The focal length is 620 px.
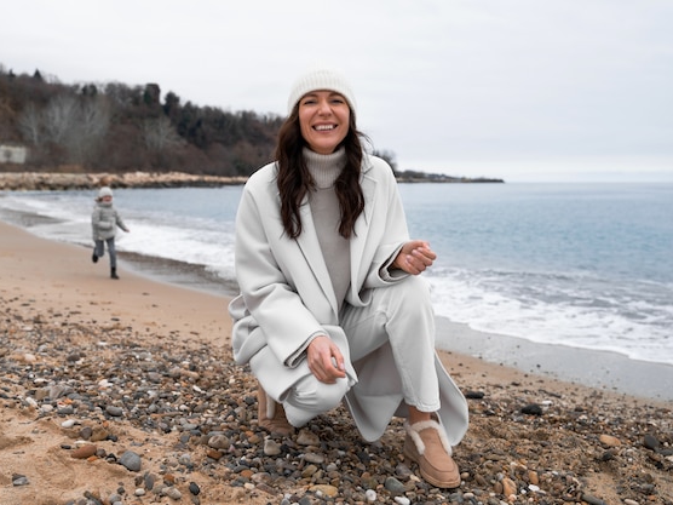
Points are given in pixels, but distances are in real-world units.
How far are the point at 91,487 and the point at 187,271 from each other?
8.51 meters

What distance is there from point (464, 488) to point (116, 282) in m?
7.43

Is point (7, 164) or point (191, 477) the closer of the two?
point (191, 477)

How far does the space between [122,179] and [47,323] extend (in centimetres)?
6845

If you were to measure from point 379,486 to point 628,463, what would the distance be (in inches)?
54.5

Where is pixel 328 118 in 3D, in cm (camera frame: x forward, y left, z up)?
(266, 3, 58)

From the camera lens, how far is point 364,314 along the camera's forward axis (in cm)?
269

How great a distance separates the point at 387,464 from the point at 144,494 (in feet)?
3.40

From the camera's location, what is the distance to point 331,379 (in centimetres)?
239

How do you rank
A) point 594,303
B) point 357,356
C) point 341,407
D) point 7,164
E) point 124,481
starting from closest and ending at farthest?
1. point 124,481
2. point 357,356
3. point 341,407
4. point 594,303
5. point 7,164

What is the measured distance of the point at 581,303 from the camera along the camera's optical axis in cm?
920

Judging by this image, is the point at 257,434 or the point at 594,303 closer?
the point at 257,434

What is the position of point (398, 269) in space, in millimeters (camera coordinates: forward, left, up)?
(2676, -268, -73)

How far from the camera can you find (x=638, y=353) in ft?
20.2

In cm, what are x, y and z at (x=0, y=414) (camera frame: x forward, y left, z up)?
(286, 154, -74)

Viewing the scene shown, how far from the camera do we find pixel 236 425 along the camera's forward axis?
301 cm

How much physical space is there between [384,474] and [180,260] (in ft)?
33.0

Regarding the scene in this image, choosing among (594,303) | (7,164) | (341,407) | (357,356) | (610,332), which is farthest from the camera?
(7,164)

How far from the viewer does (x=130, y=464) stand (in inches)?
96.6

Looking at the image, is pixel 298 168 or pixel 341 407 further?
pixel 341 407

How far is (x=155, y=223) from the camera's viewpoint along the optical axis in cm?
2255

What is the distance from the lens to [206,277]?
10.0 meters

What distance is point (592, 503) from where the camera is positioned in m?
2.61
